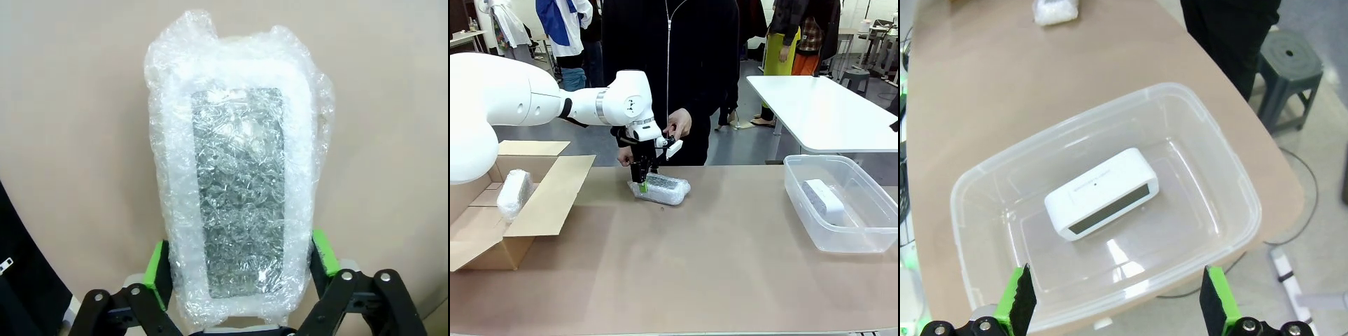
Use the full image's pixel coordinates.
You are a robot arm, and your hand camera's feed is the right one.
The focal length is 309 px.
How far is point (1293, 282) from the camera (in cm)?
104.8
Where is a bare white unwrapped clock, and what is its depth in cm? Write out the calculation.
Location: (1101, 193)
Endpoints: (1052, 223), (1151, 167)
Size in the image = √((1151 − 1052)² + (223 − 167)²) = 114 px
Real size ≈ 13.3 cm
Depth = focal length × real size ÷ size in the image = 309 × 13.3 ÷ 114 = 36.0 cm
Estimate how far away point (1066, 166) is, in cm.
42.2
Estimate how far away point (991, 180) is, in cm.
39.0
